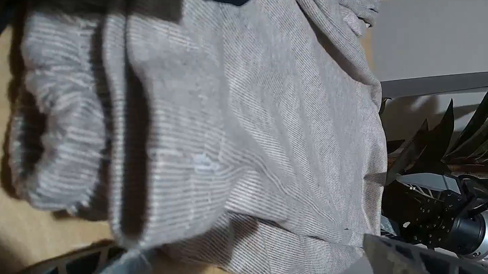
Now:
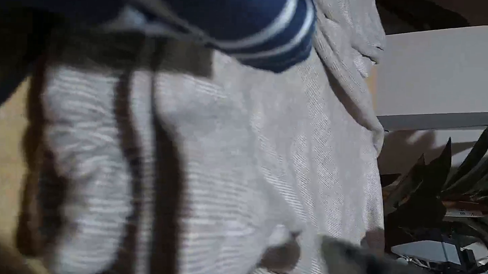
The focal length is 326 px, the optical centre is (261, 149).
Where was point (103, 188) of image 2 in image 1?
[79, 120]
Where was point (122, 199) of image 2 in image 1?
[97, 133]
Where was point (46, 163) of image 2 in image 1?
[27, 107]
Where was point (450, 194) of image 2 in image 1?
[455, 157]
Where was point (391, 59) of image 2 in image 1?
[388, 24]
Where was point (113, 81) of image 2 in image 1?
[87, 33]
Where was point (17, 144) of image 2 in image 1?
[3, 91]
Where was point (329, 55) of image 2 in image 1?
[314, 11]
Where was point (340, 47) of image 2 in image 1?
[326, 3]
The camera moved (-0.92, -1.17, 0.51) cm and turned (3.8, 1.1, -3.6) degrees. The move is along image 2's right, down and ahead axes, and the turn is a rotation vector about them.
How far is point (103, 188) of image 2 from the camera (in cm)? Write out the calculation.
Match in image 1: (79, 120)
Lens distortion: too large to triangulate
Depth: about 6.1 cm
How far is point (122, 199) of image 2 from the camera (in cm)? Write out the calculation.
Match in image 1: (97, 133)
Lens distortion: small
With the camera's turn undone = (97, 133) rotated by (-3.8, -1.1, 3.6) degrees = (90, 144)
Shift in y = 144 - 199 = -55 px
Pixels from centre = 144 - 149 = -5 px
Depth = (focal length * move down - pixels from centre * move ahead) / shift = (326 * (-1.17) - (-5) * 0.51) / (-55) = (-381.42 - (-2.55)) / (-55) = -378.87 / (-55) = 6.9 cm
